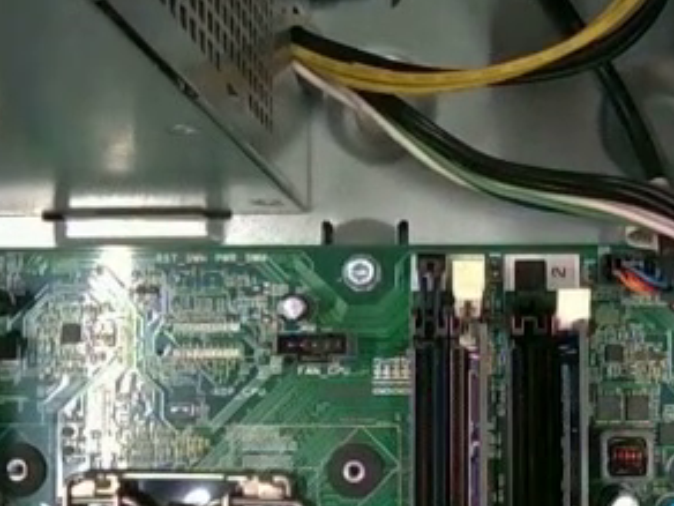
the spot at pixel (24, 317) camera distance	21cm
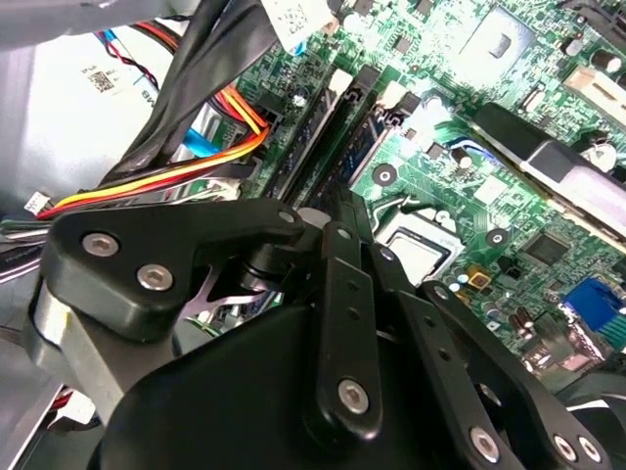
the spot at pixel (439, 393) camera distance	7cm
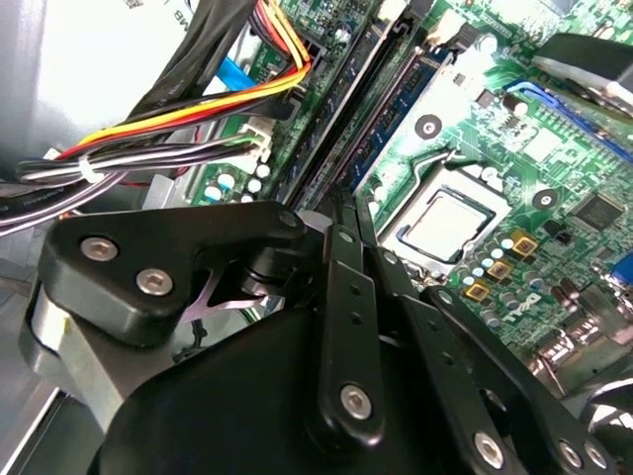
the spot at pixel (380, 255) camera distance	13cm
